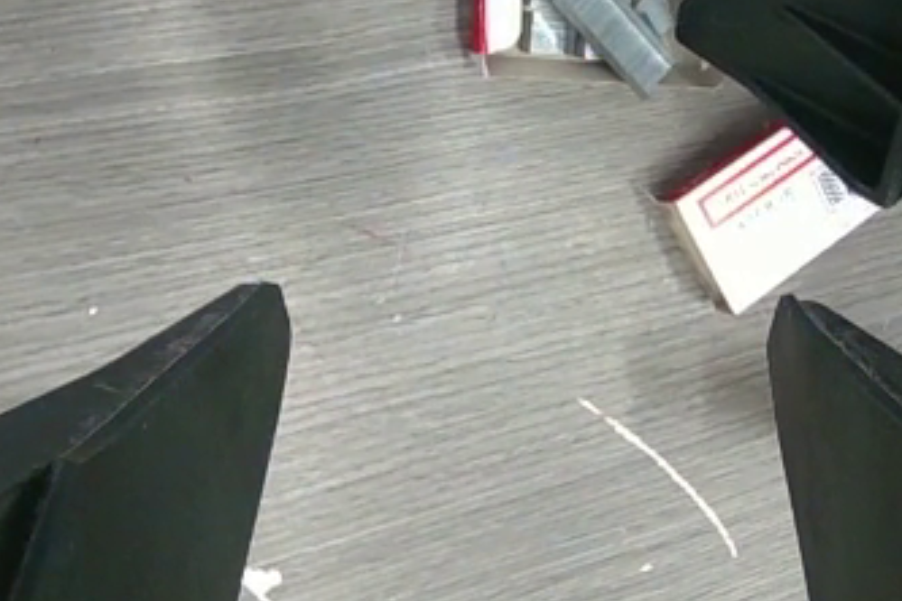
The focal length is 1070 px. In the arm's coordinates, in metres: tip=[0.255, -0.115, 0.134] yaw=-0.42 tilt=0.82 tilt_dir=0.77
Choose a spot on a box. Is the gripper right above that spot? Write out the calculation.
Box: at (770, 209)
Spot straight below the gripper: (343, 193)
Error right in the image ≈ 0.113 m
Error up in the image ≈ -0.007 m
Image right, in the arm's axes = (cos(yaw), sin(yaw)) = (cos(-0.42), sin(-0.42)) = (0.913, -0.408)
Image up, in the arm's axes = (-sin(yaw), cos(yaw)) = (0.408, 0.913)
Move = error right × image right + error up × image up = 0.113 × (0.913, -0.408) + (-0.007) × (0.408, 0.913) = (0.100, -0.052) m
Goal = tip + move = (0.255, -0.115) + (0.100, -0.052) = (0.355, -0.167) m
Distance to move = √(0.100² + (-0.052)²) = 0.113 m
Lined up (within 0.02 m)? 0.113 ≥ 0.02, so no
